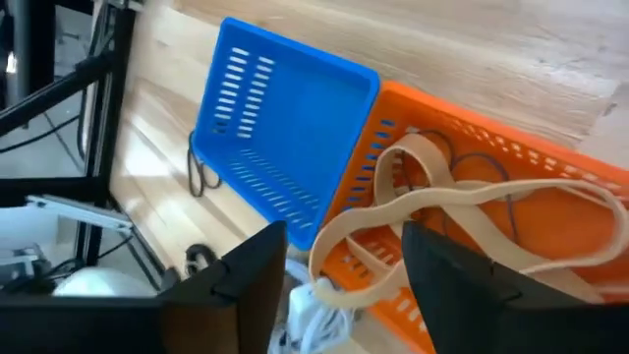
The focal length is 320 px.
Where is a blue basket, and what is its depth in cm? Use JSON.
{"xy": [289, 97], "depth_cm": 27.6}
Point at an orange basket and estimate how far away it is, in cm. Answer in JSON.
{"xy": [560, 235], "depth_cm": 16.4}
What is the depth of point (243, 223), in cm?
33.0
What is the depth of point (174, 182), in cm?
41.6
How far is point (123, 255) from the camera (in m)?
0.536
